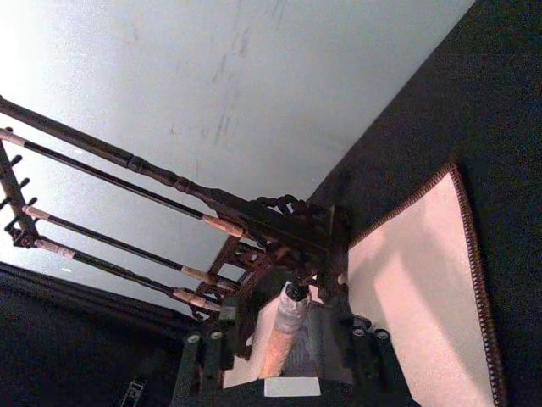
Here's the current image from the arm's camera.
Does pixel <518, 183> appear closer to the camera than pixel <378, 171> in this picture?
yes

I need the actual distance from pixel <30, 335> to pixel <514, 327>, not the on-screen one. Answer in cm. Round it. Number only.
119

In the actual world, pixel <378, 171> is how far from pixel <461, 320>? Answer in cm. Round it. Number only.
18

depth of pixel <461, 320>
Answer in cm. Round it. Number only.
17

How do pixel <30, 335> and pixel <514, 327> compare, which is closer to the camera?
pixel <514, 327>

